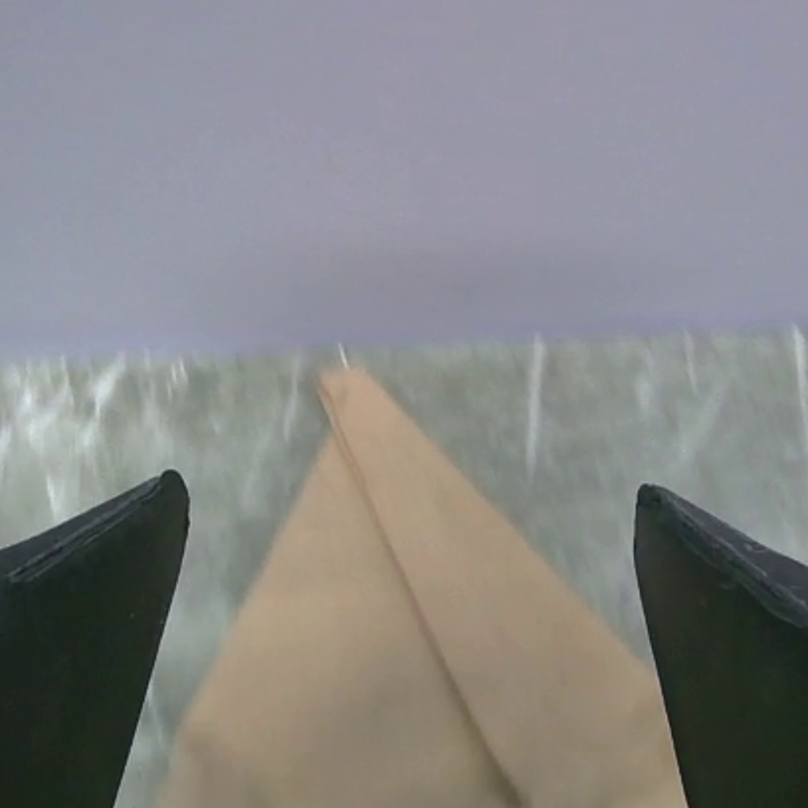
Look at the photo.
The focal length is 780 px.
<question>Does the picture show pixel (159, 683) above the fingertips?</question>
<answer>no</answer>
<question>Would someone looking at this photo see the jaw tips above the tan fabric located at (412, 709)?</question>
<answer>yes</answer>
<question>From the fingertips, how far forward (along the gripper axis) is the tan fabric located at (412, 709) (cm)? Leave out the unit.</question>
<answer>1.0</answer>
